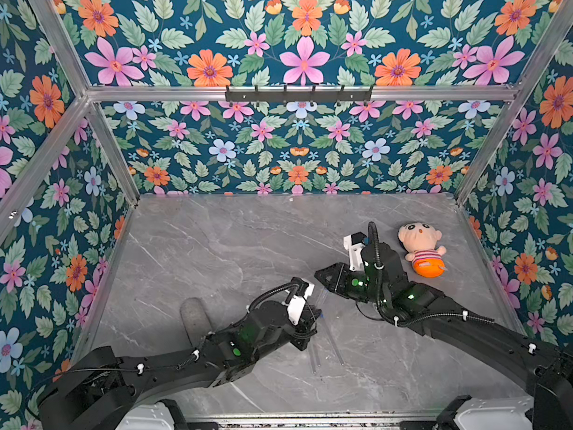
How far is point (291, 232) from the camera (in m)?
1.132
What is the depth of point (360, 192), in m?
1.256
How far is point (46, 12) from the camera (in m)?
0.781
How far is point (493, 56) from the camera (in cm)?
89.0
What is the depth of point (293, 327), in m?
0.701
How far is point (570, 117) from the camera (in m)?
0.804
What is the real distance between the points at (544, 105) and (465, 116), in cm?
19.3
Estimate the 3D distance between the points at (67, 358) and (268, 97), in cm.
87.8
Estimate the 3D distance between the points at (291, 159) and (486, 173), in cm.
64.7
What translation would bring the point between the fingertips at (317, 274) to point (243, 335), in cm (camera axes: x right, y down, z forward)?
-15.8, 8.8, -18.1
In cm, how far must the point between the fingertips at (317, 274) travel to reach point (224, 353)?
30.7
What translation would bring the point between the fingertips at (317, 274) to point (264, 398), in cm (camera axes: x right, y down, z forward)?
-12.7, 29.3, -0.7
